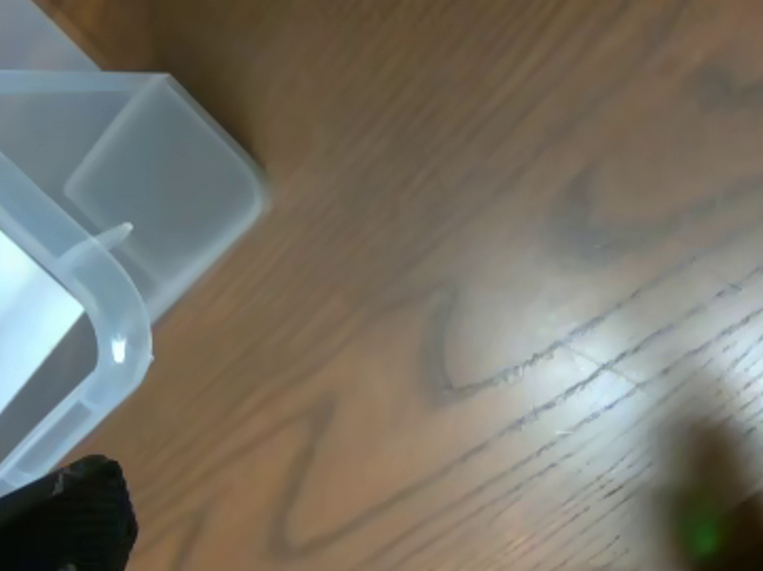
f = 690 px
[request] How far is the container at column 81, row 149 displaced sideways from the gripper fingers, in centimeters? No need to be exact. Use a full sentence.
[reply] To be in line with the container at column 81, row 149, the fingertips should slide 16 cm left.
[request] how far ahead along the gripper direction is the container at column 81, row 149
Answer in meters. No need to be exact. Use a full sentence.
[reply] In the gripper's forward direction, the gap from the tips to the container at column 81, row 149 measures 0.22 m.
